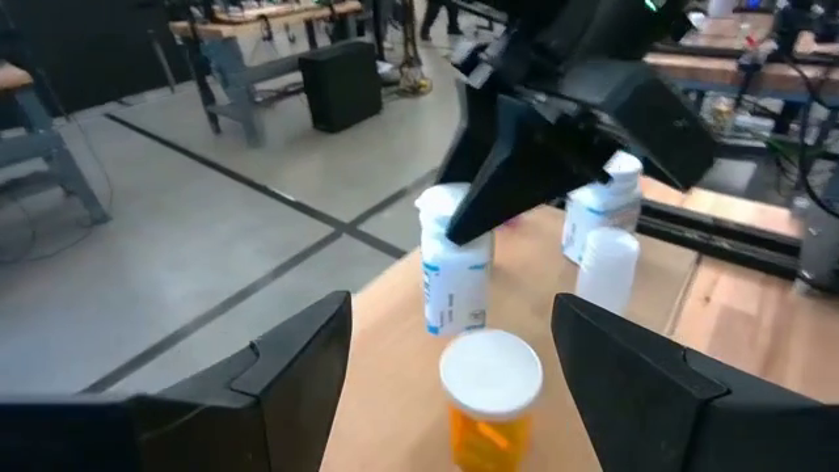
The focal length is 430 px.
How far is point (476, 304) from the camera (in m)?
0.257
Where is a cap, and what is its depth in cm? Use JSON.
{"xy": [490, 366], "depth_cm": 19.0}
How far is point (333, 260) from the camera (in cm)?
201.4
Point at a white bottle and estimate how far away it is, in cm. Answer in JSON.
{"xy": [455, 264], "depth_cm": 23.4}
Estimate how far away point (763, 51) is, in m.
1.237
